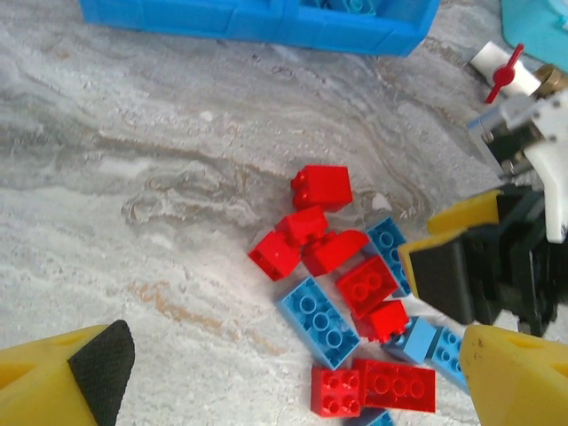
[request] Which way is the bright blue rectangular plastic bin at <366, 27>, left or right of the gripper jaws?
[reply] For the bright blue rectangular plastic bin at <366, 27>, it's right.
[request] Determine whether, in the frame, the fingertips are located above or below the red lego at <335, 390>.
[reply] The fingertips appear above the red lego at <335, 390> in the frame.
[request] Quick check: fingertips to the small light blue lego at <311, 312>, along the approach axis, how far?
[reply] Approx. 13 centimetres.
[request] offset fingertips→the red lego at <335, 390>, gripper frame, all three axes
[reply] Approximately 3 centimetres to the right, 15 centimetres down and 10 centimetres forward.
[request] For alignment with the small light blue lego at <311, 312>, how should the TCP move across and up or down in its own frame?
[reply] In the gripper's own frame, pointing the fingers straight at the small light blue lego at <311, 312> calls for a shift of 1 centimetre to the right and 11 centimetres down.
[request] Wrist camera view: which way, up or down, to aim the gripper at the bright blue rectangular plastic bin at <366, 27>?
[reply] Shift up.
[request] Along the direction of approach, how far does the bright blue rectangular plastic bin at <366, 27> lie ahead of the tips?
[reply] Something like 30 centimetres.
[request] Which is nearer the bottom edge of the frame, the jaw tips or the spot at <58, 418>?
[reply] The spot at <58, 418> is closer to the bottom edge than the jaw tips.
